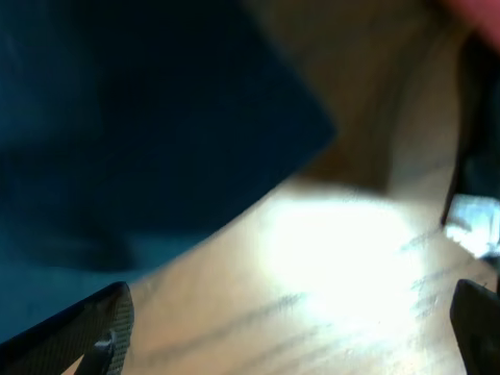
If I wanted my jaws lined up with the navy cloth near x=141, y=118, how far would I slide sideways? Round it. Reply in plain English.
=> The arm's lateral step to align the jaws with the navy cloth near x=141, y=118 is 5 centimetres to the left.
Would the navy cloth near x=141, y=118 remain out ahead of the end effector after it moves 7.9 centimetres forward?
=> no
